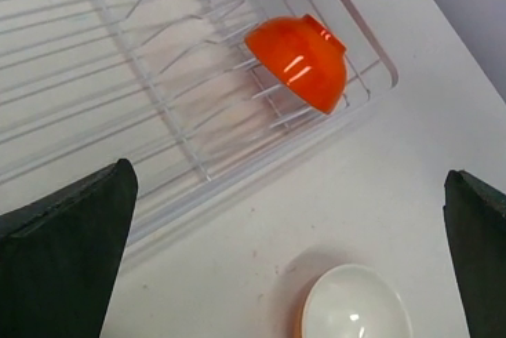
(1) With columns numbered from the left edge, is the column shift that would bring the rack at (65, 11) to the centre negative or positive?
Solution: Positive
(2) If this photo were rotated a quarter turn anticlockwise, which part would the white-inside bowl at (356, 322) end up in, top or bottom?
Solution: Top
